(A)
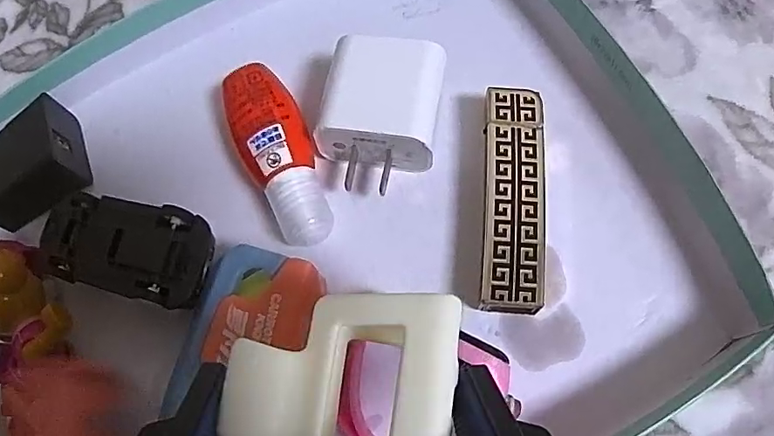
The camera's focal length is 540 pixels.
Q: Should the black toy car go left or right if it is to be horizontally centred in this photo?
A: Right
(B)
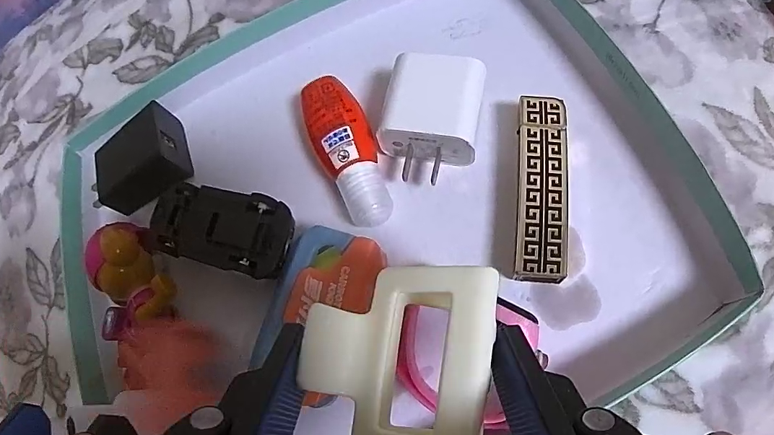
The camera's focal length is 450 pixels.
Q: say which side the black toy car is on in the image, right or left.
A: Left
